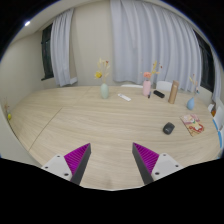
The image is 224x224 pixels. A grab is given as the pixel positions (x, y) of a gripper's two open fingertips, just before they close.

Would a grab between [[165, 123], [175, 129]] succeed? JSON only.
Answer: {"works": true}

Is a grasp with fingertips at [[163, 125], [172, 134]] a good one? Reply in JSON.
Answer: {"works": true}

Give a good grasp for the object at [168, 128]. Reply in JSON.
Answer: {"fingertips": [[163, 125], [173, 132]]}

